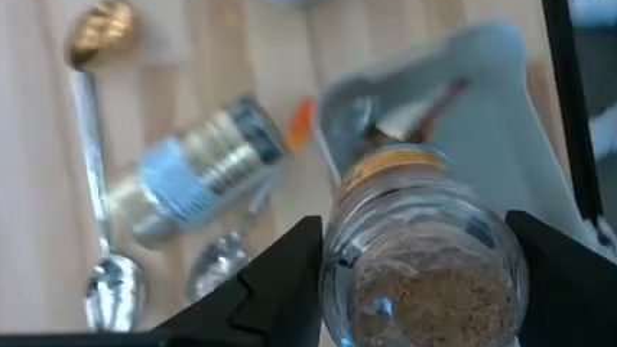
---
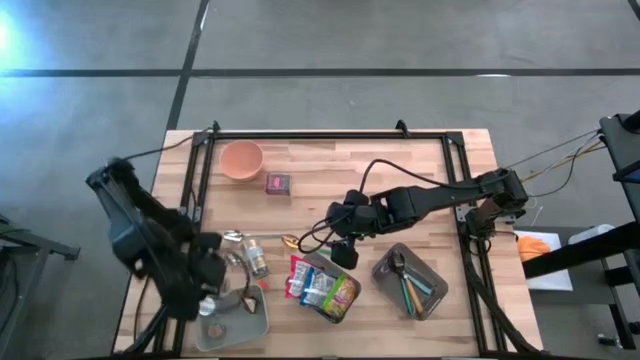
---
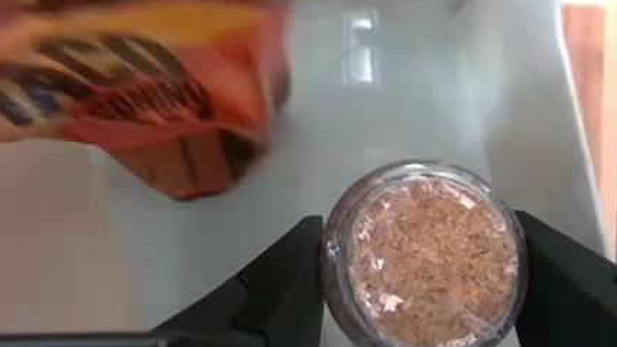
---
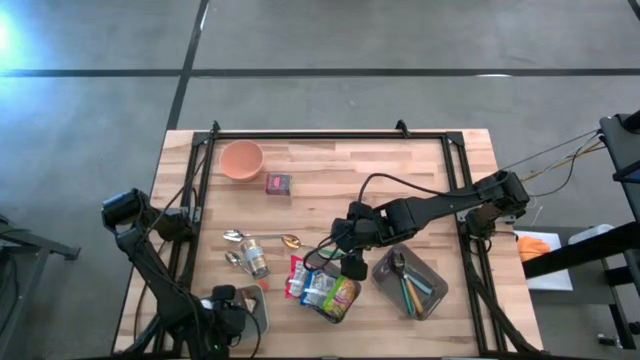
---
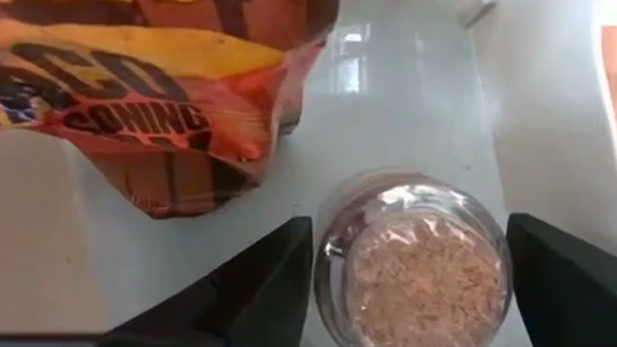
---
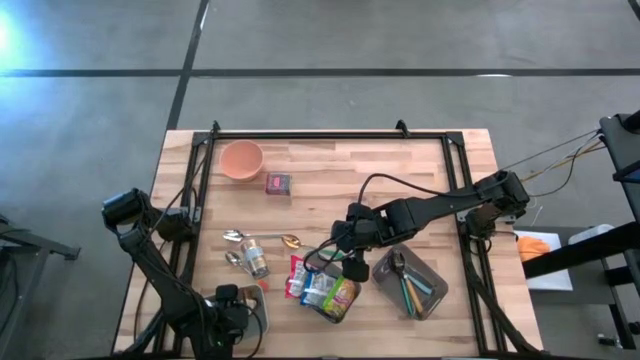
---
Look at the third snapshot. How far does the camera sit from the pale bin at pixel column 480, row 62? about 5.9 inches
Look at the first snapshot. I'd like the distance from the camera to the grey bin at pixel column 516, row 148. about 13.1 inches
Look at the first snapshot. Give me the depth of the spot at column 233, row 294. about 2.8 inches
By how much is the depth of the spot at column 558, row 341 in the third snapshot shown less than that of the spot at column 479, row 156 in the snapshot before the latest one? 2.7 inches
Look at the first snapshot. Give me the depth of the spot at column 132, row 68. about 14.2 inches
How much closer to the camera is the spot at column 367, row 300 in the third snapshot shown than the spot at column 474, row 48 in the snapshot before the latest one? 2.4 inches
